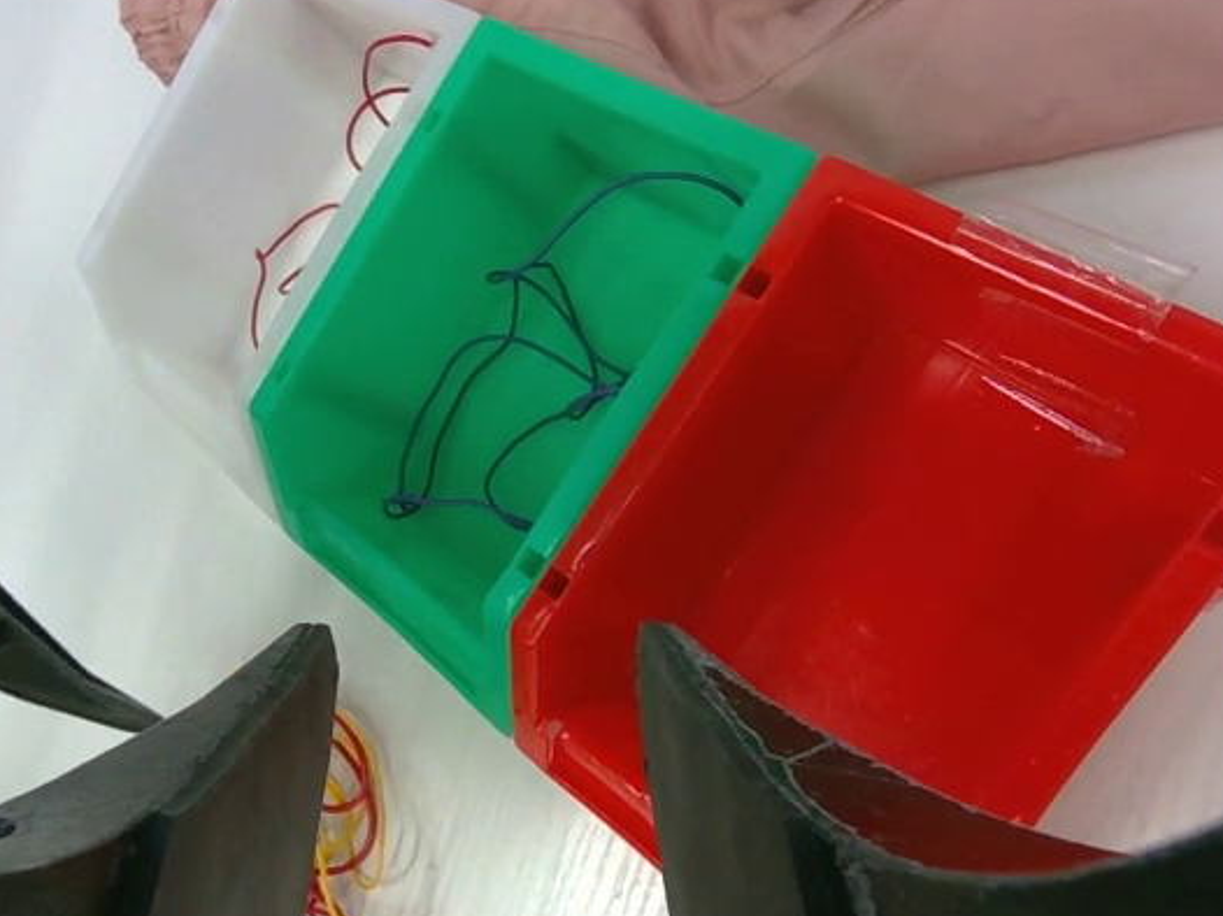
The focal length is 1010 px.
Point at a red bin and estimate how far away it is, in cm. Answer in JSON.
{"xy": [963, 466], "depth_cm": 28.5}
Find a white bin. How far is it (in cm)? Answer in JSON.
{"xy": [238, 163], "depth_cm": 40.0}
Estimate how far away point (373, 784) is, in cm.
37.0
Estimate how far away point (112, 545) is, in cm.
46.5
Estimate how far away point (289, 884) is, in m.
0.115
